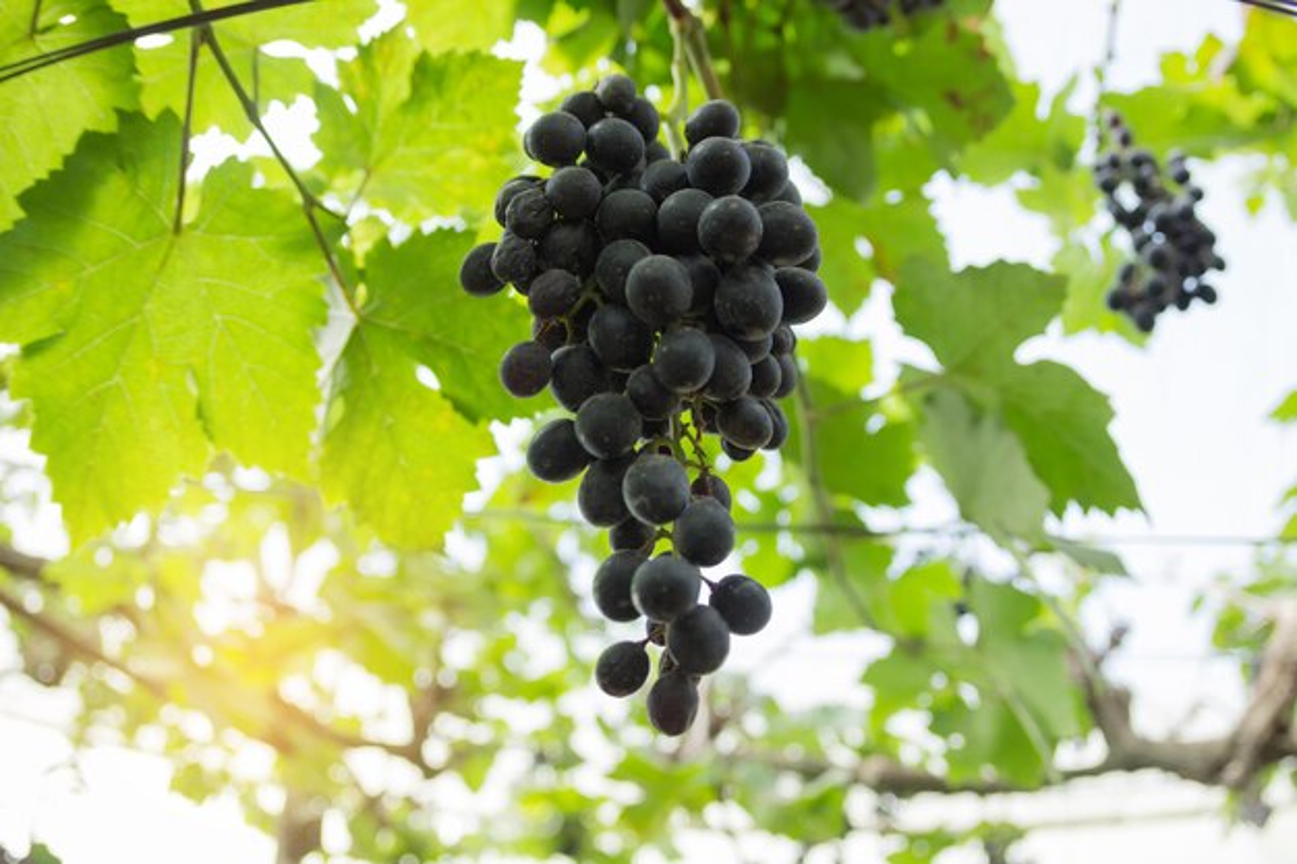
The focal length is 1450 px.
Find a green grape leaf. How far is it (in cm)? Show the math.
Pixel: (396, 442)
Edge pixels: (357, 326), (434, 545)
Span in pixels = sqrt((434 - 357)^2 + (545 - 326)^2) = 232 px
Physical span ≈ 8.0 cm
Depth = focal length * physical span / span in pixels = 1450 * 8.0 / 232 = 50.0 cm
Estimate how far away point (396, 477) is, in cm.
49.8
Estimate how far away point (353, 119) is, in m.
0.516
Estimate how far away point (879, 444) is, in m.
0.665
